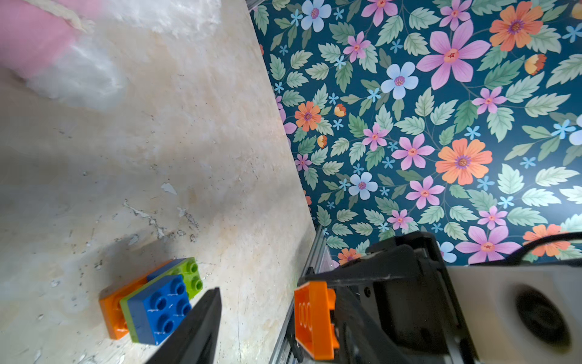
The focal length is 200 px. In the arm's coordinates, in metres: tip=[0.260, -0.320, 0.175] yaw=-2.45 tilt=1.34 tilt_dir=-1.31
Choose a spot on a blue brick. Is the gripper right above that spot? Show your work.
Blue brick: at (160, 306)
Where the gripper would land: (141, 311)
Gap right in the picture ≈ 0.010 m
Gap up in the picture ≈ 0.004 m
Picture right, in the arm's axes = (cos(yaw), sin(yaw)) = (cos(-2.45), sin(-2.45)) = (-0.770, -0.638)
Picture up, in the arm's axes = (-sin(yaw), cos(yaw)) = (0.638, -0.770)
Move = gap right × picture right + gap up × picture up = 0.010 × (-0.770, -0.638) + 0.004 × (0.638, -0.770) = (-0.005, -0.009) m
Goal = tip + move = (0.260, -0.320) + (-0.005, -0.009) = (0.255, -0.329) m
Length of the move = √((-0.005)² + (-0.009)²) = 0.010 m
Lined up (within 0.02 m)? 0.010 < 0.02, so yes
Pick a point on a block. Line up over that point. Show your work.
Block: at (314, 296)
Where the gripper would land: (141, 311)
Gap right in the picture ≈ 0.020 m
Gap up in the picture ≈ 0.003 m
Picture right, in the arm's axes = (cos(yaw), sin(yaw)) = (cos(-2.45), sin(-2.45)) = (-0.770, -0.638)
Picture up, in the arm's axes = (-sin(yaw), cos(yaw)) = (0.638, -0.770)
Move = gap right × picture right + gap up × picture up = 0.020 × (-0.770, -0.638) + 0.003 × (0.638, -0.770) = (-0.013, -0.015) m
Goal = tip + move = (0.260, -0.320) + (-0.013, -0.015) = (0.247, -0.335) m
Length of the move = √((-0.013)² + (-0.015)²) = 0.01985 m
Lined up already (within 0.02 m)? 0.01985 < 0.02, so yes
